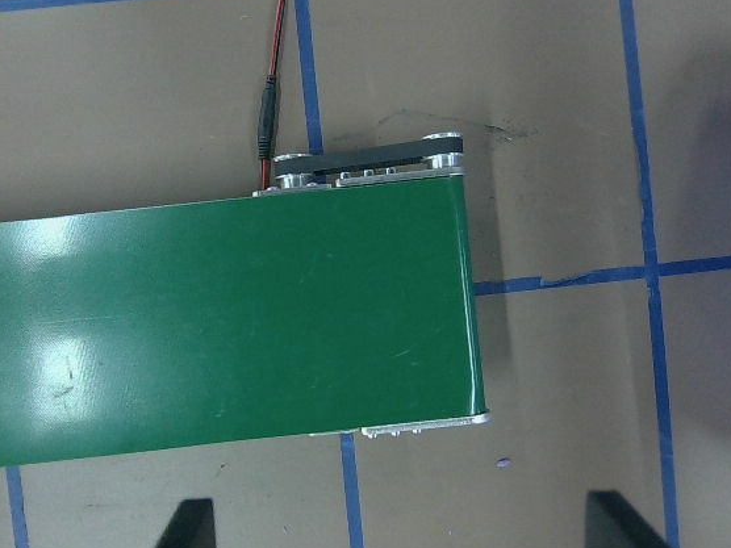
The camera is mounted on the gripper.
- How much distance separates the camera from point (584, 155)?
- Approximately 45.3 centimeters.
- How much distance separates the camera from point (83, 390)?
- Approximately 36.8 centimeters.
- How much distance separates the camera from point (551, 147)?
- Approximately 45.1 centimeters.
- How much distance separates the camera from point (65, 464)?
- Approximately 43.7 centimeters.
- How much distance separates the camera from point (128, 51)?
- Approximately 43.2 centimeters.
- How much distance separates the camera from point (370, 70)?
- Approximately 44.2 centimeters.
